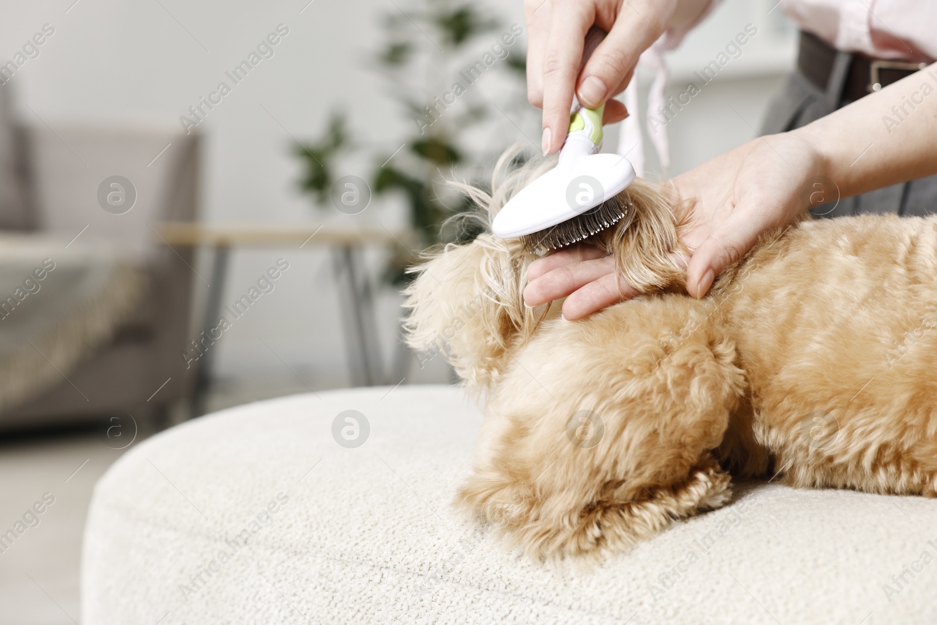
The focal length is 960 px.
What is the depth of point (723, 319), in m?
0.592
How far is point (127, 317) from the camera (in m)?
1.894
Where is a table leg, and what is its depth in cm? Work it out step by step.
Pixel: (208, 327)
Endpoints: (197, 415), (223, 245)
Size in pixels = √((223 − 197)² + (415 − 245)²) = 172 px
Real size ≈ 39.8 cm
Distance = focal length × real size ÷ size in pixels = 960 × 39.8 ÷ 172 = 222.1 cm
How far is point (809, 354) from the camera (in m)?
0.559
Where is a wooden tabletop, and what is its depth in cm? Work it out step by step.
Pixel: (279, 235)
Endpoints: (157, 234), (412, 237)
Size in pixels = √((412 − 157)² + (237 − 234)²) = 255 px
Real size ≈ 54.2 cm
Distance = focal length × real size ÷ size in pixels = 960 × 54.2 ÷ 255 = 204.0 cm
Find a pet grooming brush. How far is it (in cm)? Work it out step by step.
Pixel: (571, 187)
Endpoints: (535, 251), (602, 34)
Size in pixels = √((602 − 535)² + (251 − 34)²) = 227 px
Real size ≈ 14.4 cm
Distance = focal length × real size ÷ size in pixels = 960 × 14.4 ÷ 227 = 60.9 cm
